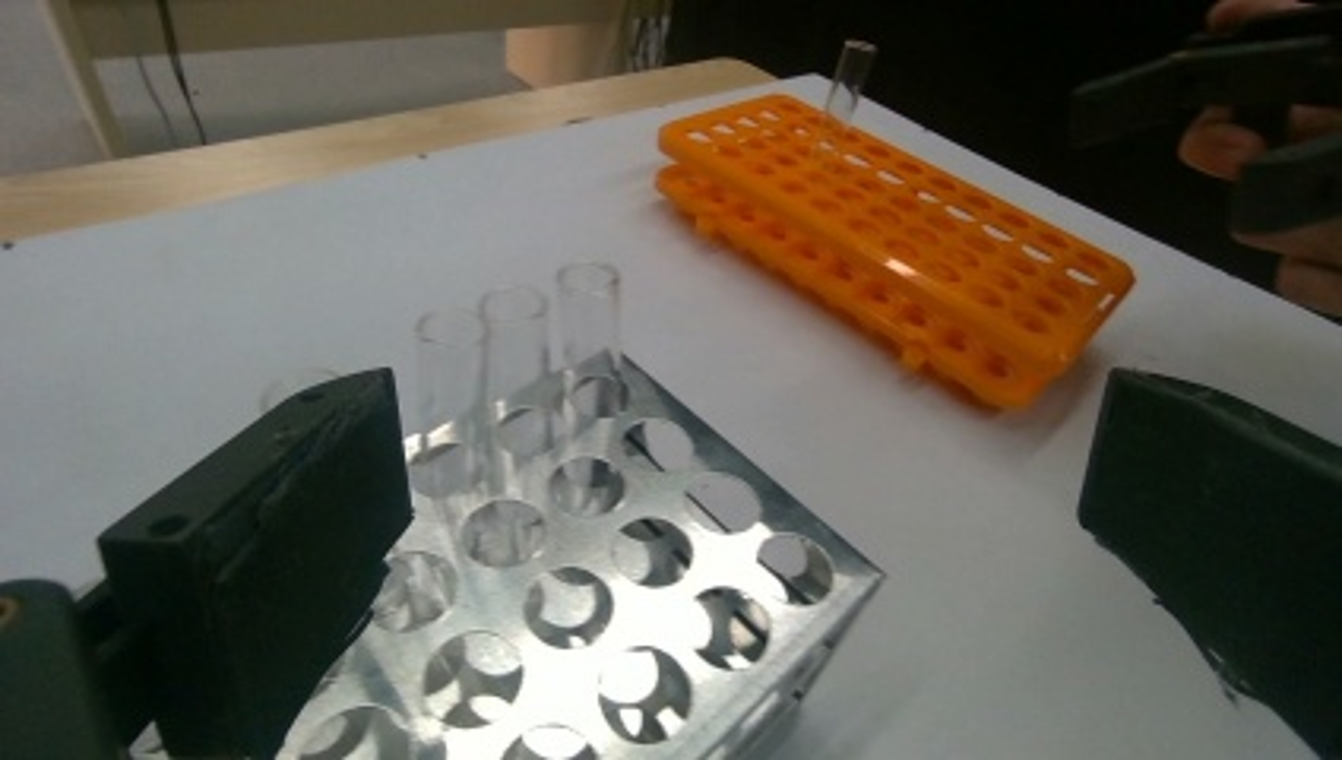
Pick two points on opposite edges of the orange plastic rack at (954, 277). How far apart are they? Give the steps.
Actual size ≈ 23.9 cm
Opposite edges: (659, 135), (1084, 347)
Size in pixels = √((1084 - 659)² + (347 - 135)²) = 475 px
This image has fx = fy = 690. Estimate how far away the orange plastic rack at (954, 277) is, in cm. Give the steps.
Depth = focal length × actual size / size in pixels = 690 × 23.9 / 475 = 34.7 cm
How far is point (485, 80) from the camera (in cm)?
211.5
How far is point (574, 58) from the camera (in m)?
1.918
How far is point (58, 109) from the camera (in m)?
1.727
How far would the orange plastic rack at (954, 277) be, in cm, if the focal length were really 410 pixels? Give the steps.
Depth = focal length × actual size / size in pixels = 410 × 23.9 / 475 = 20.6 cm
